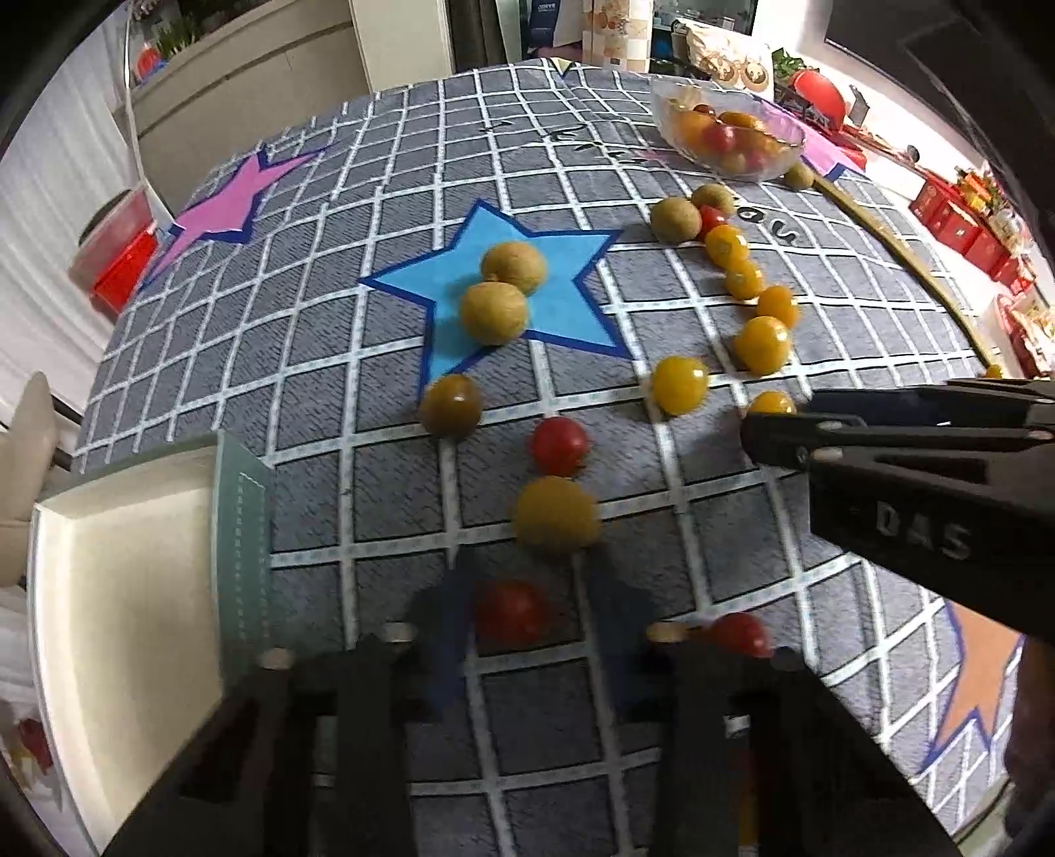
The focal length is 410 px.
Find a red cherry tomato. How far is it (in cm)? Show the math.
Location: (558, 438)
Edges: (530, 442), (589, 449)
Size in the image = √((589 − 530)² + (449 − 442)²) = 59 px
True size ≈ 1.9 cm
Distance = focal length × true size / size in the image = 410 × 1.9 / 59 = 13.2 cm
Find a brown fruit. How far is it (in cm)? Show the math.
Location: (492, 310)
Edges: (459, 313), (528, 313)
Size in the image = 528 − 459 = 69 px
True size ≈ 2.6 cm
Distance = focal length × true size / size in the image = 410 × 2.6 / 69 = 15.4 cm
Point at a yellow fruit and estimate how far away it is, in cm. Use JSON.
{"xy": [763, 343], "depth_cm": 13.9}
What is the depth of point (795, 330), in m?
0.16
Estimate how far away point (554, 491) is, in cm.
11.9
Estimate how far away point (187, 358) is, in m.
0.17
